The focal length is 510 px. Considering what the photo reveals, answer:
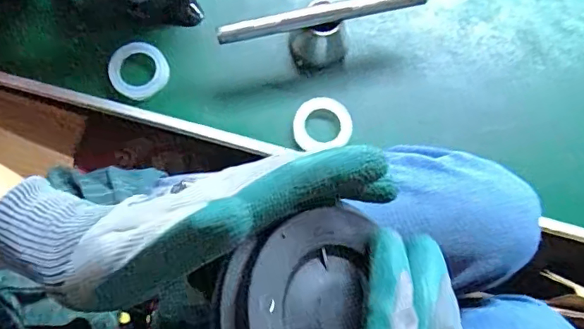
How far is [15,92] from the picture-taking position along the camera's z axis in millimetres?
547

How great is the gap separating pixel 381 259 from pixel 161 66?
34.2 cm

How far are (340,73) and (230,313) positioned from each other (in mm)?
346

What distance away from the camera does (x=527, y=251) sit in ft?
1.27

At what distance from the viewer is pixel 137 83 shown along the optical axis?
0.51m

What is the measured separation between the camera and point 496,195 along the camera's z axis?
376 mm

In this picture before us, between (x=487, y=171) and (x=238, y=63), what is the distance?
0.906 ft

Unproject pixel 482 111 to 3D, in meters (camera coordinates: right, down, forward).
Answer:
(0.199, -0.055, 0.537)

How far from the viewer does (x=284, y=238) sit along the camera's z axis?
9.78 inches

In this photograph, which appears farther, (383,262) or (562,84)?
(562,84)

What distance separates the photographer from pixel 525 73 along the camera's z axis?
54.5 centimetres

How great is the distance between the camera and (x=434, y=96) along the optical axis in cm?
53.6

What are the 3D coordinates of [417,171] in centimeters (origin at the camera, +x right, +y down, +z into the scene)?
(9.7, 0.5, 39.7)

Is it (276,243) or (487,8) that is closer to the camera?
(276,243)

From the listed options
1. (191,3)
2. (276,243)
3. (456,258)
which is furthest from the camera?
(191,3)

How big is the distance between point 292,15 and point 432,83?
0.17 meters

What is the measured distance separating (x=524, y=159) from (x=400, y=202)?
233mm

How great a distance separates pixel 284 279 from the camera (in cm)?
24.6

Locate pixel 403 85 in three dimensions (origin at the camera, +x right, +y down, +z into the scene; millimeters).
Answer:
(116, -82, 537)

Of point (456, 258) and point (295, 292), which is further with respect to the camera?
point (456, 258)

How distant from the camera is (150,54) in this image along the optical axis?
1.684 feet

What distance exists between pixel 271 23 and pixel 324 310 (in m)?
0.30

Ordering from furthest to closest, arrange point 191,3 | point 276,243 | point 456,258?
point 191,3
point 456,258
point 276,243
